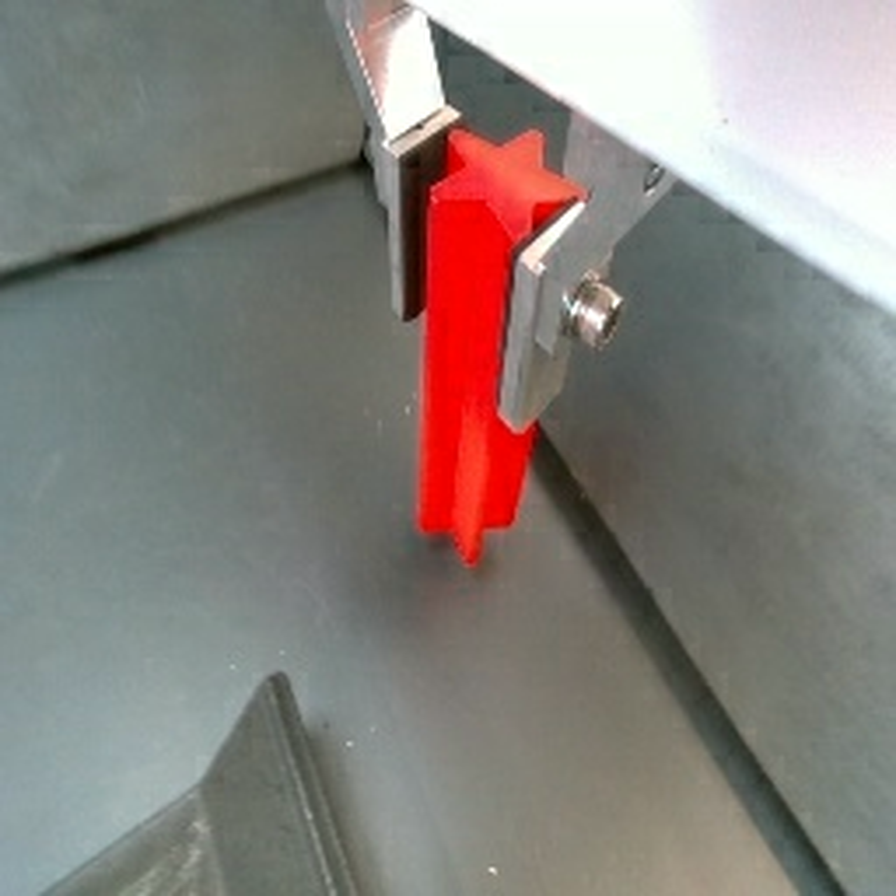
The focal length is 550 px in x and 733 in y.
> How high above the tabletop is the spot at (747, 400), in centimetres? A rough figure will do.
The spot at (747, 400) is 5 cm above the tabletop.
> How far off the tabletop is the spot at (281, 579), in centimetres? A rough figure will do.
The spot at (281, 579) is 0 cm above the tabletop.
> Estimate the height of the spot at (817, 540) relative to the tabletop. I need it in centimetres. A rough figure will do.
The spot at (817, 540) is 4 cm above the tabletop.
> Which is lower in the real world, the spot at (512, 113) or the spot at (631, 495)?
Of the spot at (512, 113) and the spot at (631, 495), the spot at (631, 495) is lower.
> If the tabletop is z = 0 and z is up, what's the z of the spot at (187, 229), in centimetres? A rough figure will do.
Measured up from the tabletop, the spot at (187, 229) is at 0 cm.
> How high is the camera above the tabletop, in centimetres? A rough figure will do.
The camera is 18 cm above the tabletop.
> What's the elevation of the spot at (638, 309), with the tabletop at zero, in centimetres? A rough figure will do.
The spot at (638, 309) is 5 cm above the tabletop.
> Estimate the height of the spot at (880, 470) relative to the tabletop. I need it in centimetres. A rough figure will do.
The spot at (880, 470) is 6 cm above the tabletop.
